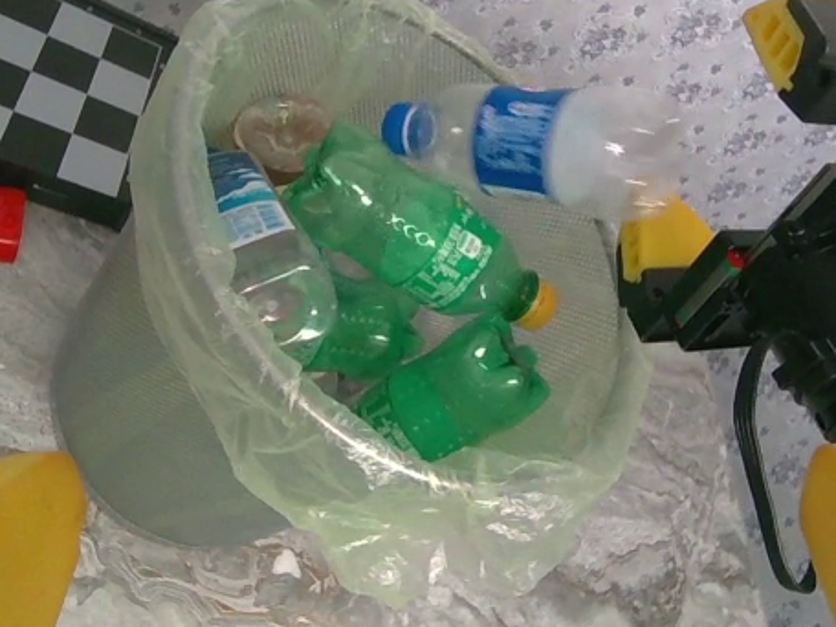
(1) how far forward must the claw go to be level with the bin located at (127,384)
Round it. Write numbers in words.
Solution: Twenty-two centimetres.
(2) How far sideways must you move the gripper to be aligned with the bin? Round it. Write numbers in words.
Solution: Left fifteen centimetres.
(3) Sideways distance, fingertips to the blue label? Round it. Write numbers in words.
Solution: Left eight centimetres.
